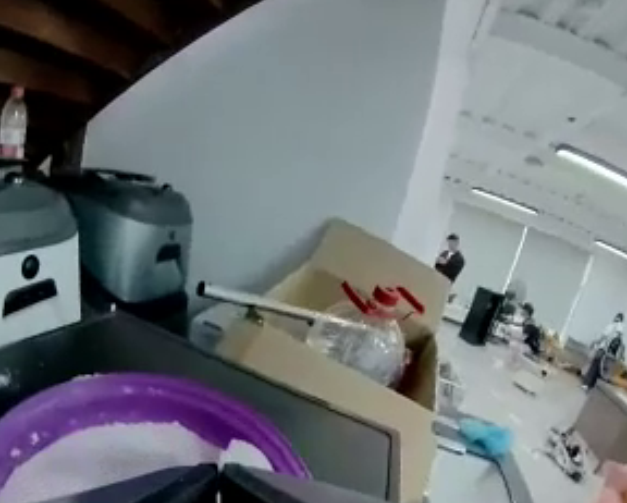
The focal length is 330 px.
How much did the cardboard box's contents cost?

Can't tell from the photo

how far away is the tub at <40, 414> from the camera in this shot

approximately 0.12 meters

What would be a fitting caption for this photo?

Robot's view of a cluttered workspace

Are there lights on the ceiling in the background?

Yes, there are long lights on the ceiling.

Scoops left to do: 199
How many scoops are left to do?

199 scoops

